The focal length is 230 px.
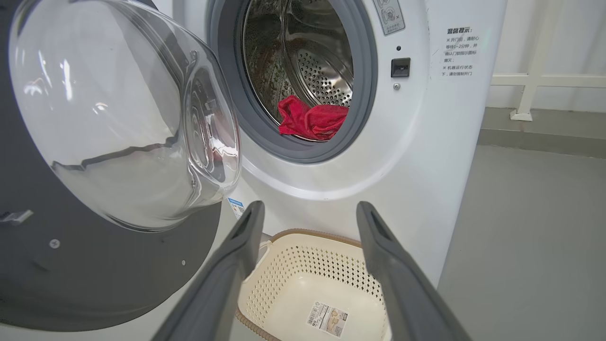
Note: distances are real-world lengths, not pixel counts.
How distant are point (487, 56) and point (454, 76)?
3.3cm

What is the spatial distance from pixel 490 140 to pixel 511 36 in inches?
14.90

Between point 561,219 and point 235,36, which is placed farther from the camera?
point 561,219

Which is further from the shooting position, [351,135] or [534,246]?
[534,246]

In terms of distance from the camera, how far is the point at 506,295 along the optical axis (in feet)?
1.527

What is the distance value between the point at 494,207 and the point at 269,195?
64.1 cm

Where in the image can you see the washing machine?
[416,157]

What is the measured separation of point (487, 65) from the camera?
22.8 cm

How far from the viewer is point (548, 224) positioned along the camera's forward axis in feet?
1.900

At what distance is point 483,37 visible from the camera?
218 millimetres

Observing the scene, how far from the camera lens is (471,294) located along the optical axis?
0.482 meters

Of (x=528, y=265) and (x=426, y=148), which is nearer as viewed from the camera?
(x=426, y=148)

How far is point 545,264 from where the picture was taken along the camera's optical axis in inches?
19.62

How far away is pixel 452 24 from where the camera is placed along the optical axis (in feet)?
0.743

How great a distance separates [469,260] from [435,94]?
0.477 meters

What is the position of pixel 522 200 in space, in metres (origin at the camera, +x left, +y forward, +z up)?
(-0.637, 0.656, -0.087)

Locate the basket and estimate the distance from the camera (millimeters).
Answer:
(303, 265), 590 millimeters

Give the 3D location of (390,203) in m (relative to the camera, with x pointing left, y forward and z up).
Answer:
(-0.148, 0.390, -0.055)

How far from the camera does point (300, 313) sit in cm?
51.1

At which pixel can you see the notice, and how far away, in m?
[458, 52], 0.236 m

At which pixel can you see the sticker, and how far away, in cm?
(327, 320), 48.6 cm
